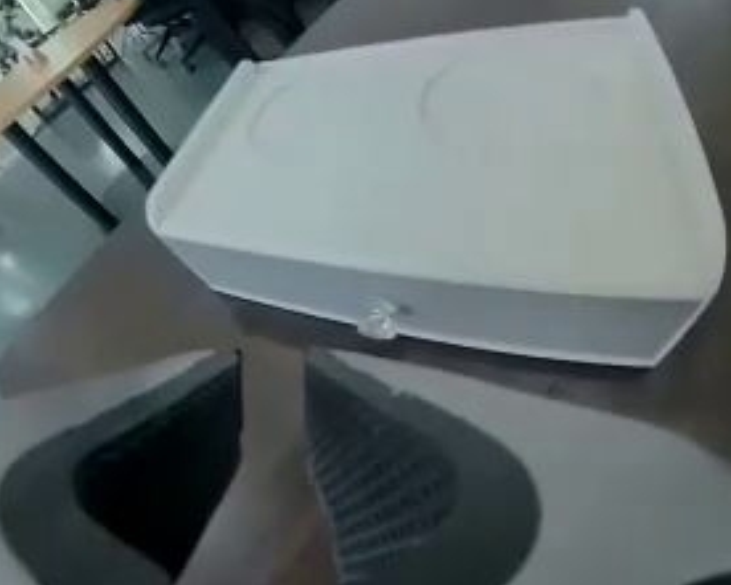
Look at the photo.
Input: Ranking pixel <99, 361> and pixel <157, 70> by distance from the camera, which comes out farther?
1: pixel <157, 70>
2: pixel <99, 361>
Output: 1
Input: Ranking pixel <533, 146> and pixel <35, 218> by distance from the camera, which comes out farther?
1: pixel <35, 218>
2: pixel <533, 146>
Output: 1
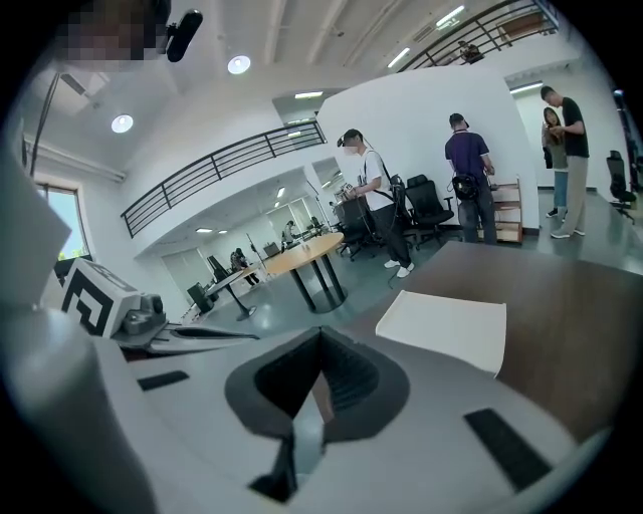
Input: Ranking pixel <204, 194> and pixel <371, 290> by distance from the camera, which comes out farther?
1: pixel <204, 194>
2: pixel <371, 290>
Output: 1
Input: Ranking pixel <213, 194> and pixel <388, 125> by distance from the camera, which comes out farther?
1: pixel <213, 194>
2: pixel <388, 125>
Output: 1
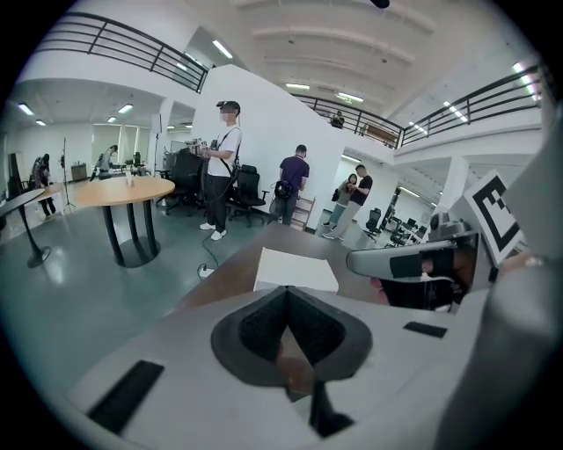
Input: Ranking pixel <212, 180> and pixel <319, 209> by distance from the camera, which comes out farther?
1: pixel <212, 180>
2: pixel <319, 209>
Output: 2
Input: Ranking pixel <171, 154> and pixel <232, 115> by distance from the camera, which comes out farther?
1: pixel <232, 115>
2: pixel <171, 154>
Output: 2
